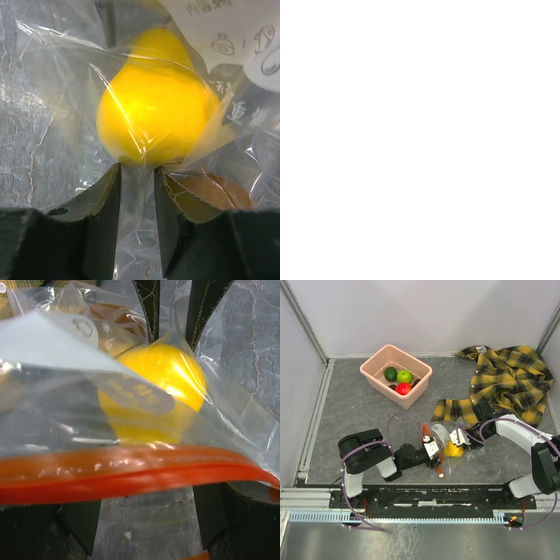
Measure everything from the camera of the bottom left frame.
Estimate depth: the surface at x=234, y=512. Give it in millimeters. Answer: The camera is 70 millimeters from the surface at x=234, y=512.
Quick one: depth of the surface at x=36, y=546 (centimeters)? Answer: Close to 6 centimeters.
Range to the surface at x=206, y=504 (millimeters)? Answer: Roughly 104 millimeters from the viewpoint.
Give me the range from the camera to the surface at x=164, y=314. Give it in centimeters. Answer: Around 27 centimeters.
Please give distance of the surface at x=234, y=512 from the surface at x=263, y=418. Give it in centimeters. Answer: Straight line: 14 centimeters.
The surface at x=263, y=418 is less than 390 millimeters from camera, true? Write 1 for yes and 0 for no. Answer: 1
